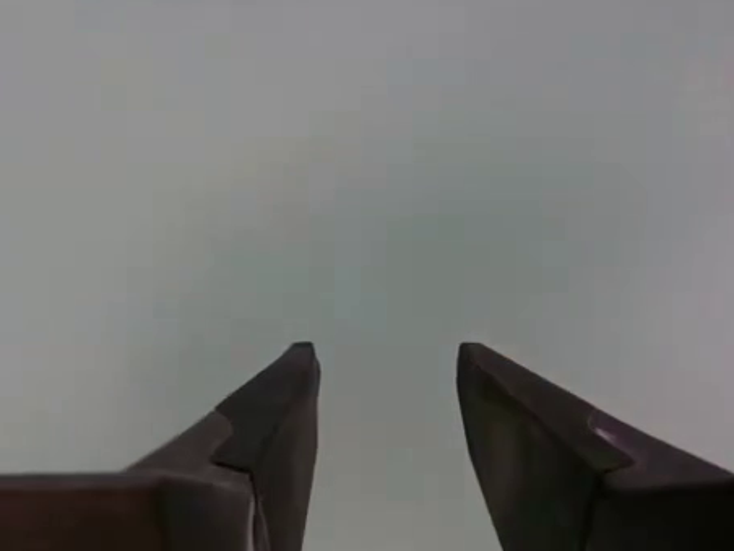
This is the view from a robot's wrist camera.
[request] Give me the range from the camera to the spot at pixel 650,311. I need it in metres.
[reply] 0.139
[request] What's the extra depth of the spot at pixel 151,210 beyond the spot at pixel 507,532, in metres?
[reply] 0.039
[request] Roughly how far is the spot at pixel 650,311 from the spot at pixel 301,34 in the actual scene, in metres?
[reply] 0.111
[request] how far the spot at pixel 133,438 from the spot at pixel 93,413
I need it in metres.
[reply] 0.012
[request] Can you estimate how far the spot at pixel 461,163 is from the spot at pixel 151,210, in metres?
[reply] 0.075
